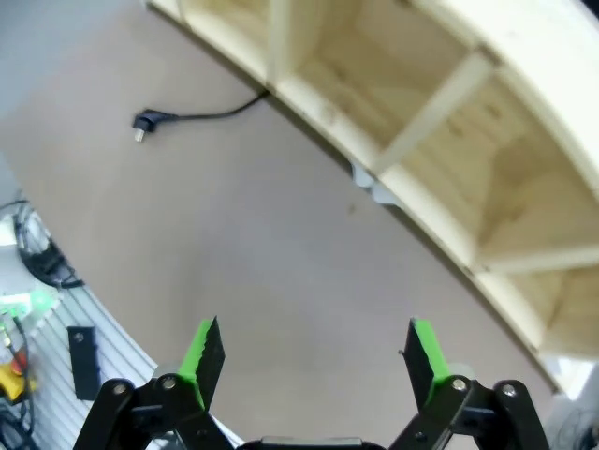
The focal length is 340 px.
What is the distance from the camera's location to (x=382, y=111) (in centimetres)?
45.3

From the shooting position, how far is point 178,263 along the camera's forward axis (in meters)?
0.457

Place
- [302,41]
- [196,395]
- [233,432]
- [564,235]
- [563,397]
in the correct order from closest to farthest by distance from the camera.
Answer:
[196,395], [564,235], [302,41], [233,432], [563,397]

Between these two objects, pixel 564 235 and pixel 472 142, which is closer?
pixel 564 235

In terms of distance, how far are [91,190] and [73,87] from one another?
21.8 centimetres

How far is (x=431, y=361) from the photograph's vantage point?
0.323 feet

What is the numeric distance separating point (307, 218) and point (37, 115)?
0.531m

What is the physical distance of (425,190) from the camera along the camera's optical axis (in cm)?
43.8

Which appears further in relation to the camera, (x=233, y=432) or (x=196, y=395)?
(x=233, y=432)

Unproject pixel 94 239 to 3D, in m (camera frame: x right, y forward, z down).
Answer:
(-0.309, 0.446, 0.010)

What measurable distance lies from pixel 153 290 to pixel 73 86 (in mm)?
405

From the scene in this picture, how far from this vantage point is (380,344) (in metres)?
0.472

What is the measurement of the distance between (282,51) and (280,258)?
27.5cm

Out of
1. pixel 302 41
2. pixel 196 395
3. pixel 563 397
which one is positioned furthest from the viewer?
pixel 563 397

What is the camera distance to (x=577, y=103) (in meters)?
0.173

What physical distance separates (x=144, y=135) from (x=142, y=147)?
21 millimetres

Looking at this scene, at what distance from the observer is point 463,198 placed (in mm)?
444

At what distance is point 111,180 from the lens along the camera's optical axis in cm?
46.4

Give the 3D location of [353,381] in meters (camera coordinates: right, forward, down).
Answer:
(0.077, 0.459, 0.216)

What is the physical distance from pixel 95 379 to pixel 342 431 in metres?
0.460

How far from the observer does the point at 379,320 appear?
0.477 meters

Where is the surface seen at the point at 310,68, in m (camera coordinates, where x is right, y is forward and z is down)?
(0.014, 0.449, -0.235)

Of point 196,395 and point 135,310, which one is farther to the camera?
point 135,310
